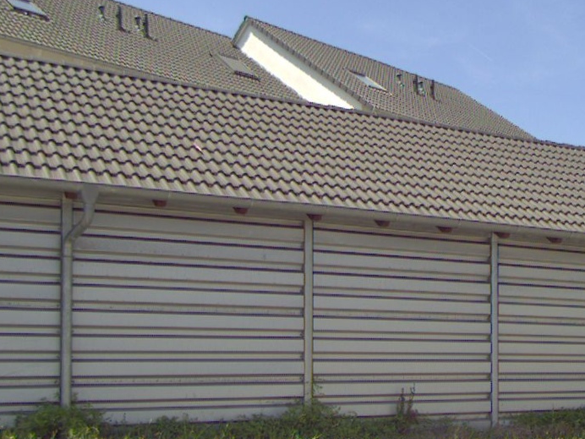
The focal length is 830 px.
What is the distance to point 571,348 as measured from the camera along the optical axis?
1152 cm

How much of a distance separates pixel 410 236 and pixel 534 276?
2105 millimetres

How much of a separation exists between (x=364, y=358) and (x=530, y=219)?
9.41 ft

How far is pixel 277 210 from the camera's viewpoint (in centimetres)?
973

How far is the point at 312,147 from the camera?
1116cm

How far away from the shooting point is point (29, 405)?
808cm

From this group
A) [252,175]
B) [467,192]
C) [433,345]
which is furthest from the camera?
[467,192]

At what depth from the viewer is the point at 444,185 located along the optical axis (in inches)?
436

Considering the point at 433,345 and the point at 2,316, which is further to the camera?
the point at 433,345

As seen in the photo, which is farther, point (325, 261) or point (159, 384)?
point (325, 261)

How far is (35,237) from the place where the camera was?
8534 mm

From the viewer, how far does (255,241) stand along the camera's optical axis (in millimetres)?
9580

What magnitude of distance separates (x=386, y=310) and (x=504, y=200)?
238 cm

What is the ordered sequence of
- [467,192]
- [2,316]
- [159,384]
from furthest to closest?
1. [467,192]
2. [159,384]
3. [2,316]

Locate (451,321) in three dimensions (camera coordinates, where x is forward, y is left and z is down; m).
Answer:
(10.62, -2.06, 1.27)

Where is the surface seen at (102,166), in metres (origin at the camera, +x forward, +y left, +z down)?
(8.78, 1.93, -0.51)

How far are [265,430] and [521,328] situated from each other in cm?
416

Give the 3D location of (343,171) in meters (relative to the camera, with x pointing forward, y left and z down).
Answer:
(10.61, -0.65, -0.57)

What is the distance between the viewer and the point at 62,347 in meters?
8.39

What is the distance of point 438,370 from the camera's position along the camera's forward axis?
10.5m

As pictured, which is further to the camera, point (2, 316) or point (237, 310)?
point (237, 310)

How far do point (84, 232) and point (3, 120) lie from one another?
4.79 feet

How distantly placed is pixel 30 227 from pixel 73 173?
724 millimetres
